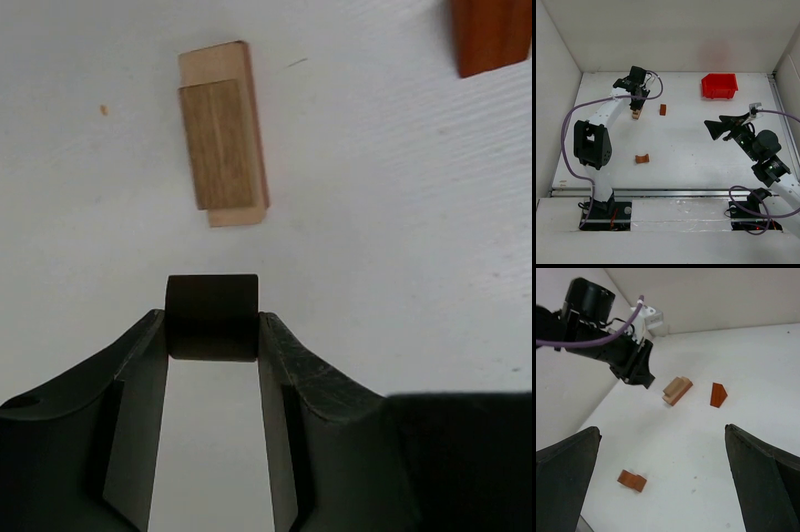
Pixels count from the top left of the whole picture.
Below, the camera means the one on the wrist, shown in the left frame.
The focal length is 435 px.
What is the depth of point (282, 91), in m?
0.23
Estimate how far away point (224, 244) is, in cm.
27.5
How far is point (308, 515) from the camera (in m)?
0.07
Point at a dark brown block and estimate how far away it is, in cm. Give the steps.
Pixel: (212, 315)
Opposite edges: (212, 275), (212, 361)
Span in pixels = 361 − 275 = 86 px
True span ≈ 2.9 cm
Distance from the camera = focal length × true span ÷ span in pixels = 435 × 2.9 ÷ 86 = 14.7 cm
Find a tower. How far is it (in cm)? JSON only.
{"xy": [224, 133], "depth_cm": 20.6}
